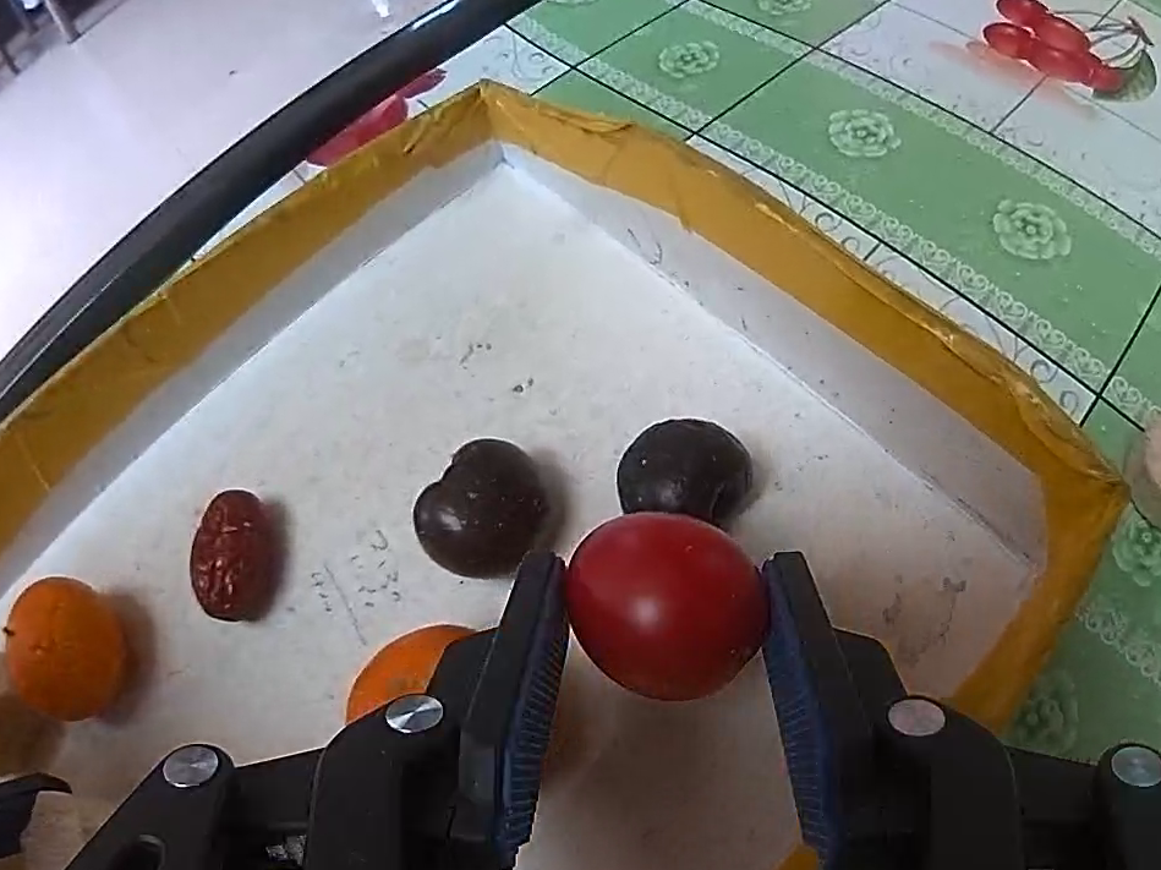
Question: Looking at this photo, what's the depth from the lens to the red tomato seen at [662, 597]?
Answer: The depth of the red tomato seen at [662, 597] is 103 mm.

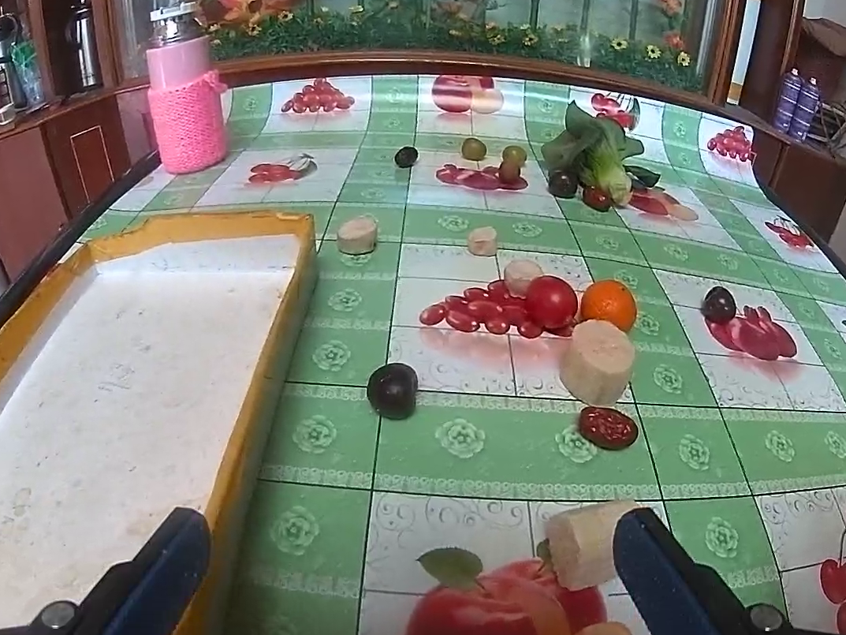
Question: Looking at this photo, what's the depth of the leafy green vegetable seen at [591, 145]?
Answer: The depth of the leafy green vegetable seen at [591, 145] is 406 mm.

